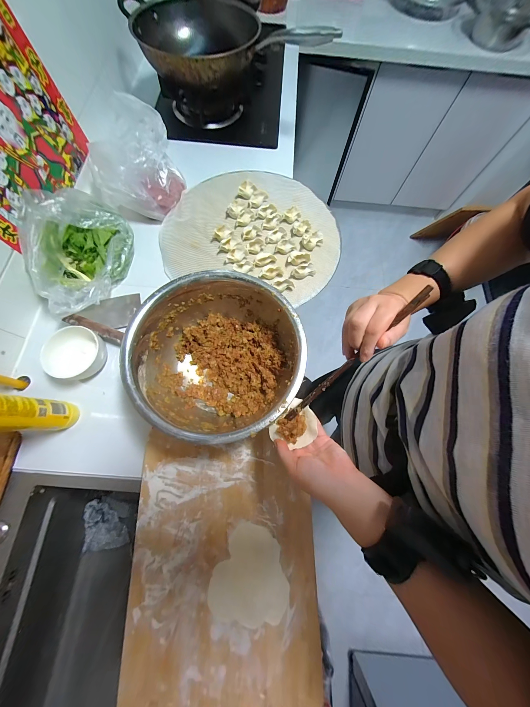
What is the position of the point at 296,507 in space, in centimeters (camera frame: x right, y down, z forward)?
(5.4, 26.4, 39.0)

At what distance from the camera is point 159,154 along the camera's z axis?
0.56 metres

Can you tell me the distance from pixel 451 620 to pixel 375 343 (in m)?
0.28

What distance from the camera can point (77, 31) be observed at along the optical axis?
67.1 centimetres

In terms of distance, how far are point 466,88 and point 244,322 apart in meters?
1.57

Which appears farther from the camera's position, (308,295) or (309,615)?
(308,295)

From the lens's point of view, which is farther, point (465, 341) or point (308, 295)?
point (308, 295)

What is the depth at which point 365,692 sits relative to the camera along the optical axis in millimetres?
810

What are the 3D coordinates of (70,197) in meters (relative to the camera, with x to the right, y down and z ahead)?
(-0.408, -0.326, 0.477)

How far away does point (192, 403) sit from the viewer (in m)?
0.45

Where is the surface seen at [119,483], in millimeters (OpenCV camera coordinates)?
(-272, 243, 425)

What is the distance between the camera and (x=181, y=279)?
0.41 meters

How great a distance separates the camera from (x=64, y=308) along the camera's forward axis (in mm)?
436

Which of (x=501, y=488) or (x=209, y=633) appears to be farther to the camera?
(x=209, y=633)

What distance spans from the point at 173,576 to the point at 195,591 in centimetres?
4.1

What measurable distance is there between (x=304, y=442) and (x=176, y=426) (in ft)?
0.63

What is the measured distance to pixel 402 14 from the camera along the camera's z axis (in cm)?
115.0

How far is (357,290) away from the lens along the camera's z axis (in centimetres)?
164.2

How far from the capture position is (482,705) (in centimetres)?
18.9

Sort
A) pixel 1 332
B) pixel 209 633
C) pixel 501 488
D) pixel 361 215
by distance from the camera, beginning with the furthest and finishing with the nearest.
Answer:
pixel 361 215 → pixel 1 332 → pixel 209 633 → pixel 501 488

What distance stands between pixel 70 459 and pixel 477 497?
0.60 metres

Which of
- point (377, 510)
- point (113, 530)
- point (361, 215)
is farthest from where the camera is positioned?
point (361, 215)

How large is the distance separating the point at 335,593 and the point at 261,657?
3.221 ft
